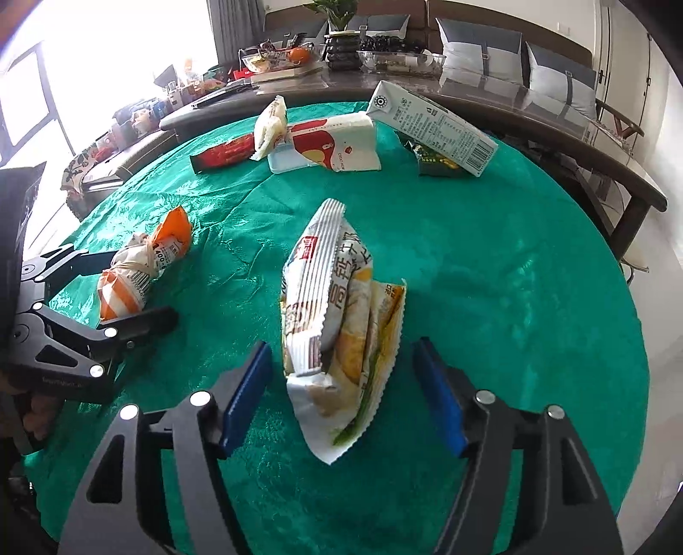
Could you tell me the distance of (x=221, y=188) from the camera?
0.747 feet

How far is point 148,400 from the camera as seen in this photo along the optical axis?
0.108m

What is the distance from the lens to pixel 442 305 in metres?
0.135

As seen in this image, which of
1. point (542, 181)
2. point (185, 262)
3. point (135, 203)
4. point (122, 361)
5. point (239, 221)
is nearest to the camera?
point (122, 361)

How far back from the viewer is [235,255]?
0.553 feet

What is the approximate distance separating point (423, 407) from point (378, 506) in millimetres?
49

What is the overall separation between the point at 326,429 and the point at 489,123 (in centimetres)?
47.1

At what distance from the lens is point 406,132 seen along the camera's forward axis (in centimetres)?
20.1

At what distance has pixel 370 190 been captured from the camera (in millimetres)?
204

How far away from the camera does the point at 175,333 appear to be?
0.439 ft

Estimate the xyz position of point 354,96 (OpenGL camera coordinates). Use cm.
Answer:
(2.4, 32.5, -37.2)

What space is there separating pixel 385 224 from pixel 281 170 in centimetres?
12.4

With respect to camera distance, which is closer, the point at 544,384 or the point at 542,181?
the point at 544,384

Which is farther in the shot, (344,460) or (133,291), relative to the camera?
(133,291)

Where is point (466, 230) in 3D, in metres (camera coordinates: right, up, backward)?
(0.090, 0.038, -0.169)

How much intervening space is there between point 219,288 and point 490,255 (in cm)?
17.7

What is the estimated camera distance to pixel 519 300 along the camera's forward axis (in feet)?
0.430

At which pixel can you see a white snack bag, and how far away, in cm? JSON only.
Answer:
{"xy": [337, 325], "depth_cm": 9.5}
